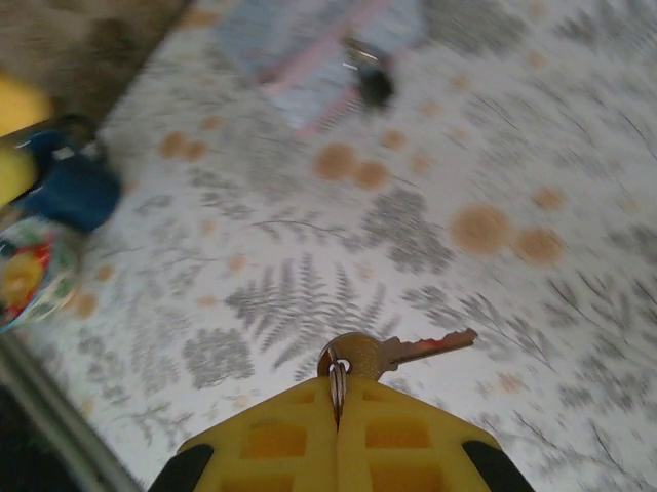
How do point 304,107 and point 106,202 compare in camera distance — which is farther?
point 106,202

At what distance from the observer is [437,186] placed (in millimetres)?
329

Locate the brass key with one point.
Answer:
(395,352)

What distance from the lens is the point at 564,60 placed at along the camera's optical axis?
33.0 cm

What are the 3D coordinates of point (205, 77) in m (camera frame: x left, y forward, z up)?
(0.157, 0.496, 0.210)

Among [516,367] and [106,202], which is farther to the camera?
[106,202]

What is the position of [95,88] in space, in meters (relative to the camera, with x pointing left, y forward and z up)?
(0.350, 0.589, 0.234)

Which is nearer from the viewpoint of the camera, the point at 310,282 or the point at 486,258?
the point at 486,258

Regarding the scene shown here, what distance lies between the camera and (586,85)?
0.315 metres

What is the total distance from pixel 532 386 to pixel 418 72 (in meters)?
0.289

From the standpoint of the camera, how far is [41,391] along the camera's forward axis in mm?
401

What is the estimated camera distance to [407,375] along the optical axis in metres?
0.283

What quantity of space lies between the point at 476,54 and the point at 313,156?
17.6cm

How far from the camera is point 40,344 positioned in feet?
1.398

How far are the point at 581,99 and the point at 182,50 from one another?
0.482 m

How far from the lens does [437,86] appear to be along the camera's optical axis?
366 mm

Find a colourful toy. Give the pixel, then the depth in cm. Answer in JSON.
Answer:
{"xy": [23, 278], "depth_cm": 40.4}

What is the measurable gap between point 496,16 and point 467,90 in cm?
8.7

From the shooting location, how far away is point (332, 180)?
369mm
